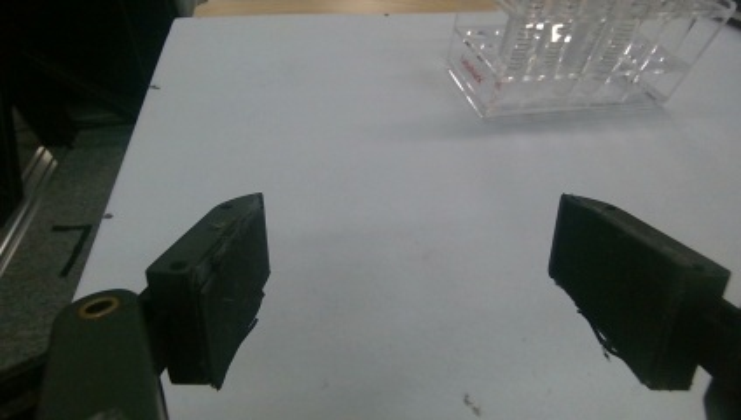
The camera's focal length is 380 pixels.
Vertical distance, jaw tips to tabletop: 0.066 meters
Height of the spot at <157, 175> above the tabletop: 0.000 meters
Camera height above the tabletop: 0.149 meters
